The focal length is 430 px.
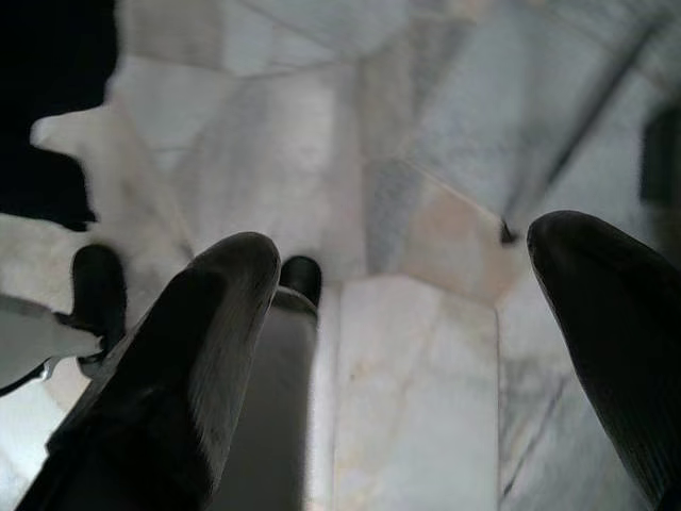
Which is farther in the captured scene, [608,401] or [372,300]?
[372,300]

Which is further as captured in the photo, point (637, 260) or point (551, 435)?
point (551, 435)

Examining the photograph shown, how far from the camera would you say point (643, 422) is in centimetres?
6.6

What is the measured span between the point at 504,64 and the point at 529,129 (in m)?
0.10

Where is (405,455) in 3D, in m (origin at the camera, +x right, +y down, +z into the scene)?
(0.098, 0.307, 0.645)

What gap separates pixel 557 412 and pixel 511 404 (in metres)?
0.07

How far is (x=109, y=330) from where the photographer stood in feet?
1.95

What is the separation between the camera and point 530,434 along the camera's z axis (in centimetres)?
64.5

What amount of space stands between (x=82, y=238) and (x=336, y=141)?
0.41m

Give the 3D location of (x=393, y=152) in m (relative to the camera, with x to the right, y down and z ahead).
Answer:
(0.077, -0.143, 0.633)

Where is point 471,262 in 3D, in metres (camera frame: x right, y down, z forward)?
(0.194, 0.017, 0.638)

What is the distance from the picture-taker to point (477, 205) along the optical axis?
0.63m

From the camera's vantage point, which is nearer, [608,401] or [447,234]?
[608,401]

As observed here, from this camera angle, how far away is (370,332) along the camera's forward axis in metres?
0.64

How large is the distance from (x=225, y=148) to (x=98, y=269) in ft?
0.83

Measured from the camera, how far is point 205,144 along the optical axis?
2.087 ft

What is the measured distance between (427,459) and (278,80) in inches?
23.85

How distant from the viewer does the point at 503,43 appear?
24.43 inches

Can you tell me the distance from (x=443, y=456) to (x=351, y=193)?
41.7cm

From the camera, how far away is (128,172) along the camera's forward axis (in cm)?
63.8

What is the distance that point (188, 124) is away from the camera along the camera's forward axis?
63.5 centimetres
